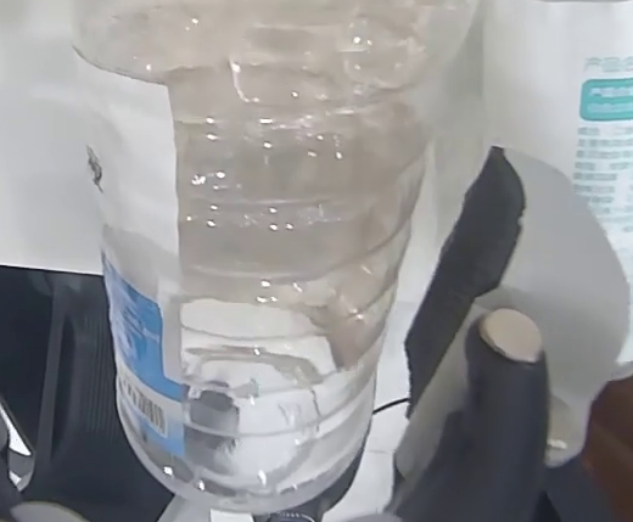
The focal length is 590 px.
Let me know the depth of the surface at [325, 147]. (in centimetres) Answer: about 8.6 centimetres
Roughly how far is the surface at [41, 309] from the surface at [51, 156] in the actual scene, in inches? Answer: about 23.8 inches
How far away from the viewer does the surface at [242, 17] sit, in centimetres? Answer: about 7.4 centimetres
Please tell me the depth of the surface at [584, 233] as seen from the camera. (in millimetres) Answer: about 95 millimetres
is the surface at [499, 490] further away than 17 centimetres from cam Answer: no
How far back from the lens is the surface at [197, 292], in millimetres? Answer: about 101 millimetres
